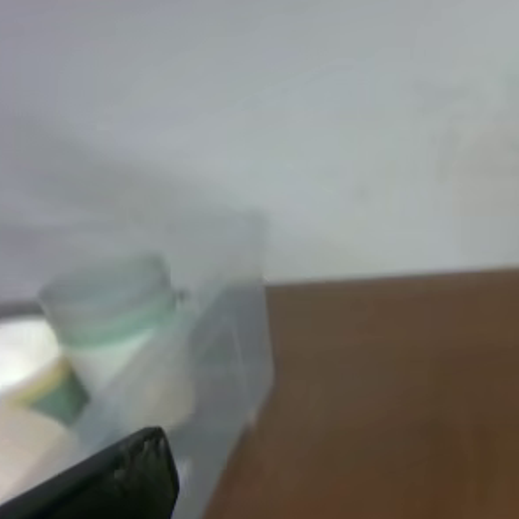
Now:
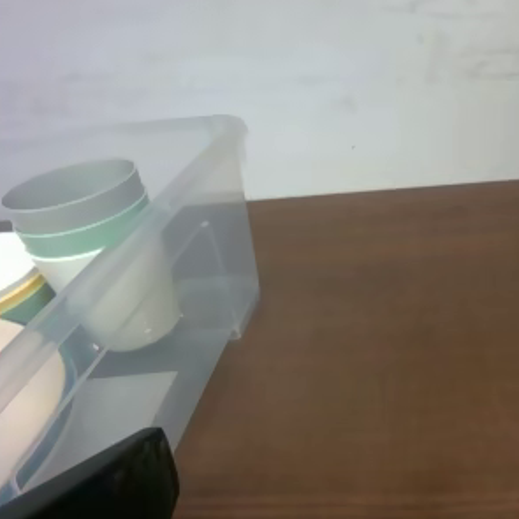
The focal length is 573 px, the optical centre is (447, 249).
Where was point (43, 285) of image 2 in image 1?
[70, 374]
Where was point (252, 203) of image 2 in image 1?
[271, 288]
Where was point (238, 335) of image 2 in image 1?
[252, 422]
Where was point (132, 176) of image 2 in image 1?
[161, 273]
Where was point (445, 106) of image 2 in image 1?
[455, 197]
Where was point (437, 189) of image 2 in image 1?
[446, 274]
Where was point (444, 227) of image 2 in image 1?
[452, 314]
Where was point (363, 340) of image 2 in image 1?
[372, 429]
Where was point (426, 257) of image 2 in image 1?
[435, 345]
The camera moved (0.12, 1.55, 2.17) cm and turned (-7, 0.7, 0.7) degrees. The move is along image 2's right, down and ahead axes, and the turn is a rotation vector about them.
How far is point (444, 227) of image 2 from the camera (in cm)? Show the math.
Match in image 1: (452, 314)
Lens distortion: small
With the camera's turn undone = (452, 314) rotated by (7, -0.7, -0.7) degrees = (445, 244)
Shift in y = 244 - 227 = 17 px
Pixels from centre = 244 - 249 = -5 px
Depth = (focal length · move down - pixels from centre · move ahead) / shift = (573 · 1.55 - (-5) · 2.17) / 17 = (888.15 - (-10.85)) / 17 = 899 / 17 = 52.9 cm
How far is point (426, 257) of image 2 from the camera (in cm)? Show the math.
Match in image 1: (435, 345)
Lens distortion: small
With the camera's turn undone = (435, 345) rotated by (7, -0.7, -0.7) degrees = (429, 274)
Shift in y = 274 - 257 = 17 px
Pixels from centre = 274 - 249 = 25 px
Depth = (focal length · move down - pixels from centre · move ahead) / shift = (573 · 1.55 - 25 · 2.17) / 17 = (888.15 - 54.25) / 17 = 833.9 / 17 = 49.1 cm
